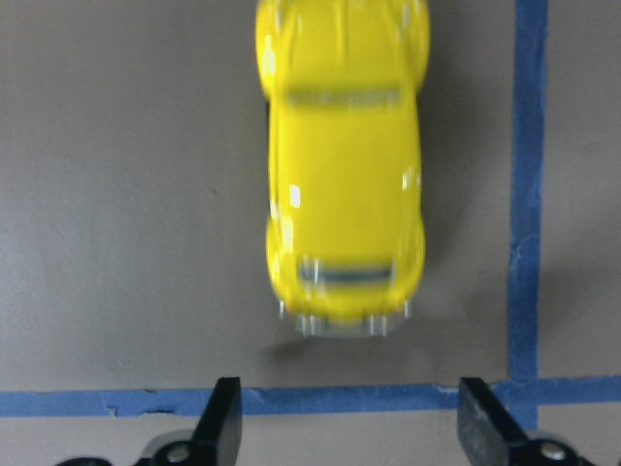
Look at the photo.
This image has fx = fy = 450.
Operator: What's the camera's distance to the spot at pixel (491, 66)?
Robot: 14.5 cm.
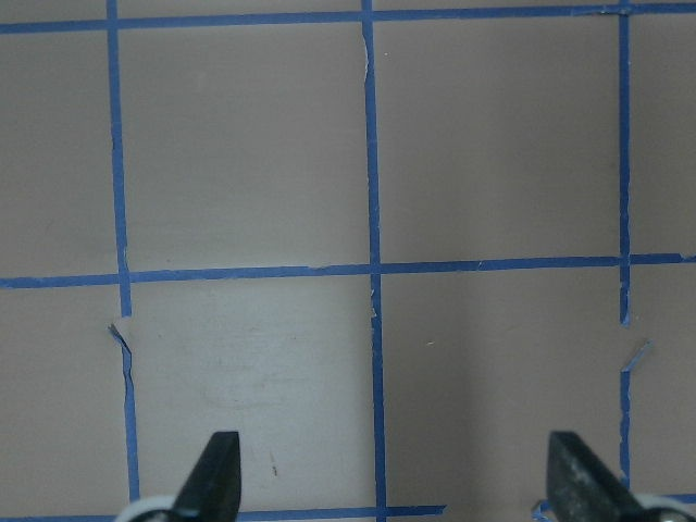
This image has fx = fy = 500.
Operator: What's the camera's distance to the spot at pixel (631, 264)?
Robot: 48.7 cm.
